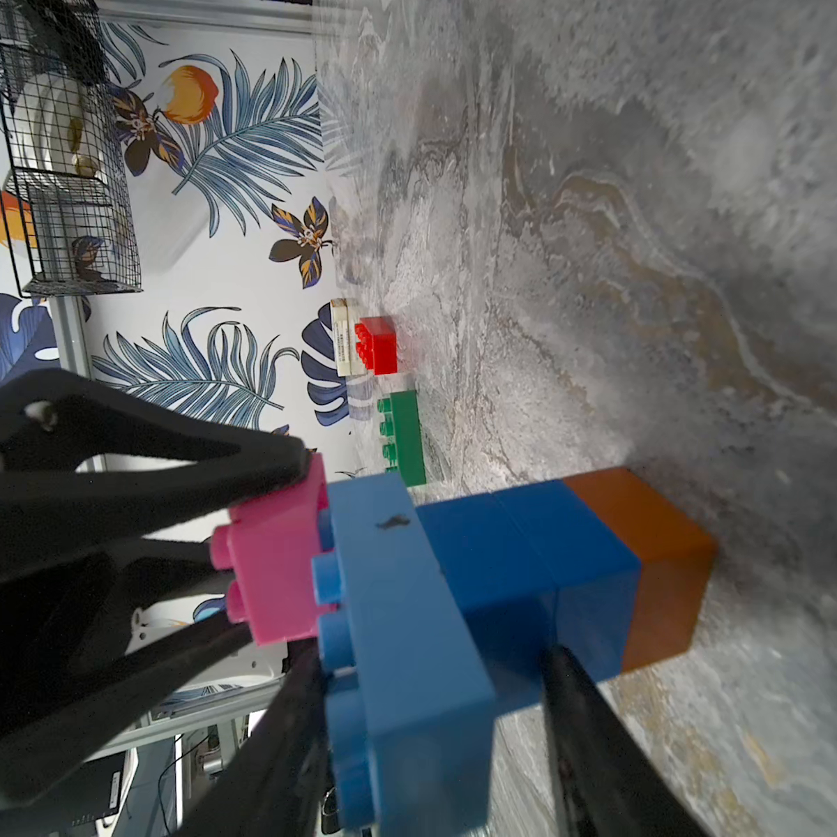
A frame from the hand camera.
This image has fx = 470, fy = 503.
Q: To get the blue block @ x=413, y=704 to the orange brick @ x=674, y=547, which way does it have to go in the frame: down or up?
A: Up
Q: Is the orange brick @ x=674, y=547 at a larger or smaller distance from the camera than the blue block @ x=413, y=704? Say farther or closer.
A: Farther
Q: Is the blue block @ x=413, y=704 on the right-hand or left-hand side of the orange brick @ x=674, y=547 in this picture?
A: Left
